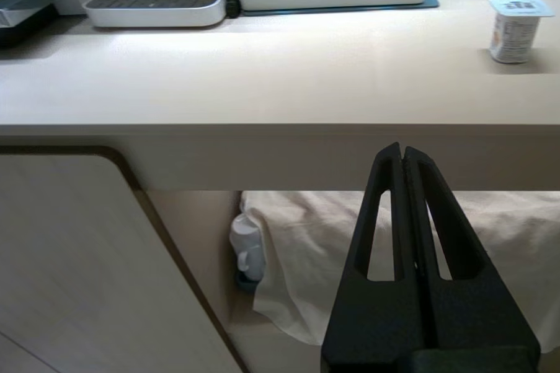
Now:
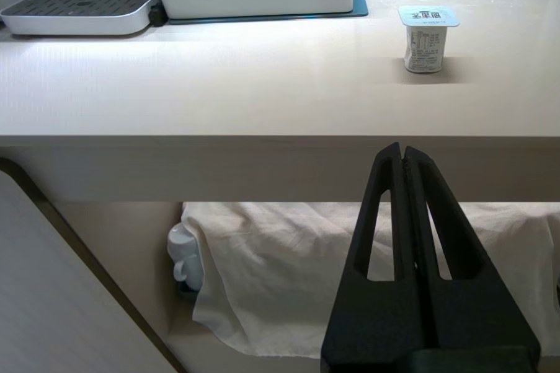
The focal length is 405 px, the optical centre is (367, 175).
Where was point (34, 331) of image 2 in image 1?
[104, 318]
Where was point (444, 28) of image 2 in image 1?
[537, 19]
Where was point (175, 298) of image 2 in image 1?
[234, 289]
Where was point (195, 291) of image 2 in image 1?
[254, 281]
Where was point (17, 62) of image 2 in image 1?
[101, 54]
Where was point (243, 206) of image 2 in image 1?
[305, 196]
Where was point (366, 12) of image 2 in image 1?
[436, 4]
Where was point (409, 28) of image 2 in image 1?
[503, 18]
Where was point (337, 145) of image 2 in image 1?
[442, 134]
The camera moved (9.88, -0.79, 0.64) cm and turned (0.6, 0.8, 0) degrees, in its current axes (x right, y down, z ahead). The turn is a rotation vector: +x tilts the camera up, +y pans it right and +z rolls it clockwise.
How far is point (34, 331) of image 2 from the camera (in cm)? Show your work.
Match in image 1: (104, 318)
Lens distortion: small
Corrected for the turn = (104, 318) rotated by (-0.6, -0.8, 0) degrees = (95, 324)
Parallax in x = 95 − 34 = 61 px
Pixels from centre = 95 − 367 = -272 px
Depth = (focal length × move right − pixels from centre × move ahead) / parallax = (405 × 9.88 − (-272) × 0.64) / 61 = (4001.4 − (-174.08)) / 61 = 4175.48 / 61 = 68.5 cm
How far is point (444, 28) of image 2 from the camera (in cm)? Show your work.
Match in image 1: (537, 19)
Lens distortion: small
Corrected for the turn = (537, 19) rotated by (-0.6, -0.8, 0) degrees = (530, 25)
Parallax in x = 530 − 444 = 86 px
Pixels from centre = 530 − 367 = 163 px
Depth = (focal length × move right − pixels from centre × move ahead) / parallax = (405 × 9.88 − 163 × 0.64) / 86 = (4001.4 − 104.32) / 86 = 3897.08 / 86 = 45.3 cm
